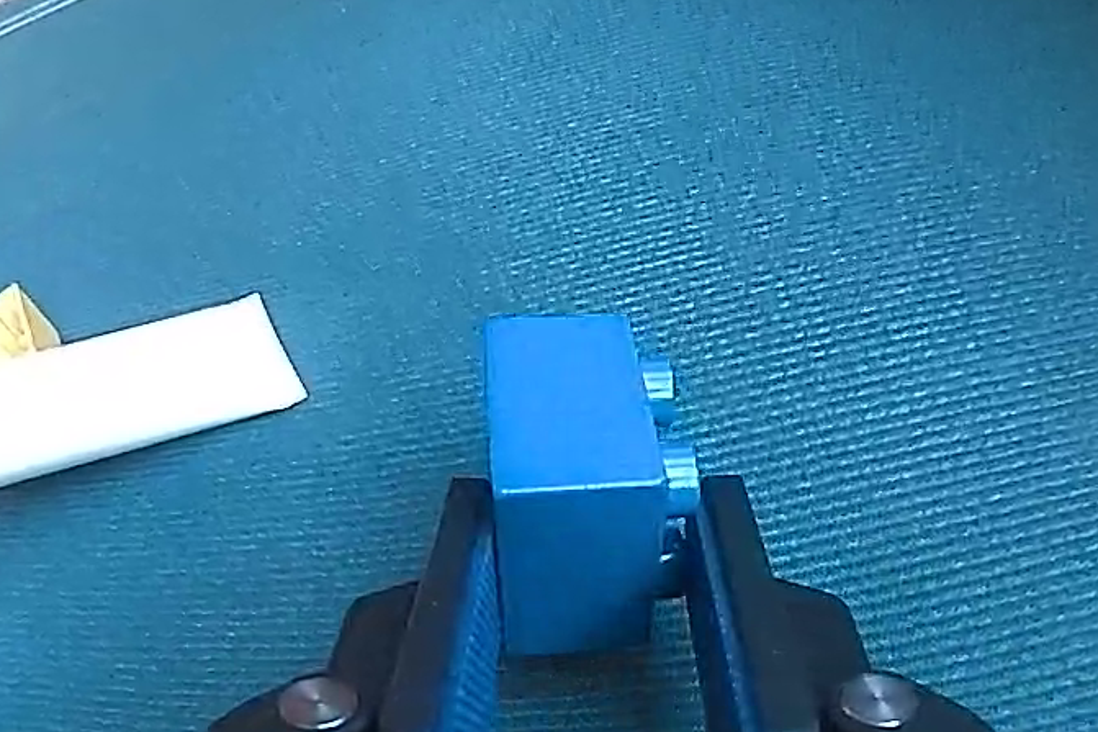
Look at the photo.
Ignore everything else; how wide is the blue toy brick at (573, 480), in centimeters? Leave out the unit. 1.9
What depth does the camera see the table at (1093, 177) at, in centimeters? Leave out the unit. 17.3
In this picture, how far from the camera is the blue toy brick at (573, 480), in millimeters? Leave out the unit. 106
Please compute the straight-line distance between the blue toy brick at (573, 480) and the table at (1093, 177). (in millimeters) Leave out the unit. 125
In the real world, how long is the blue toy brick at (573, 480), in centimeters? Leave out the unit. 4.4
